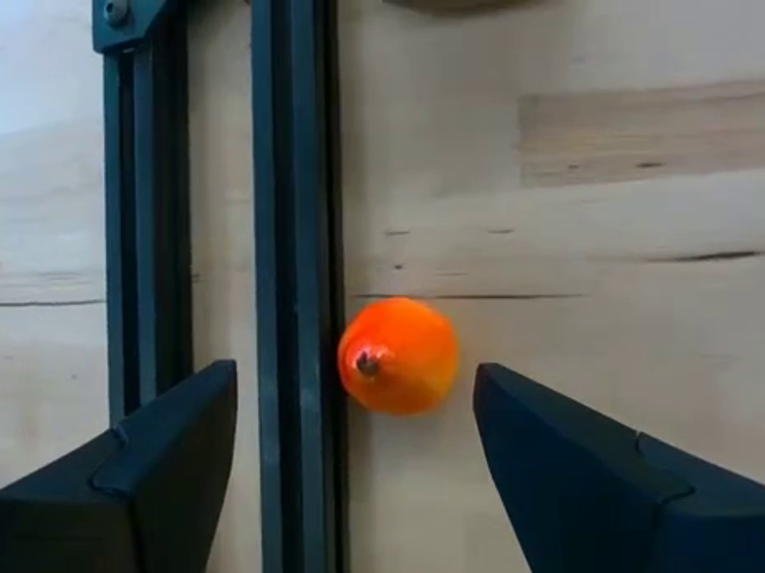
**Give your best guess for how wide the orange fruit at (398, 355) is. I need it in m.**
0.033 meters

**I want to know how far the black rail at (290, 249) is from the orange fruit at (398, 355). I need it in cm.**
4.6 centimeters

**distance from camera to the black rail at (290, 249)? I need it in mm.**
155 millimeters

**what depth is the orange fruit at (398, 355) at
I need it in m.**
0.130 meters

